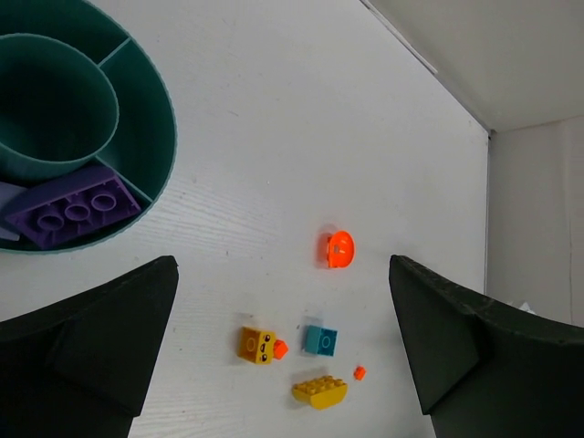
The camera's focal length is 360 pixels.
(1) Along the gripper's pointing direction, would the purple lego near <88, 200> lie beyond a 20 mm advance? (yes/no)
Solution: yes
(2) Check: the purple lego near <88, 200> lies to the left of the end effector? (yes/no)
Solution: yes
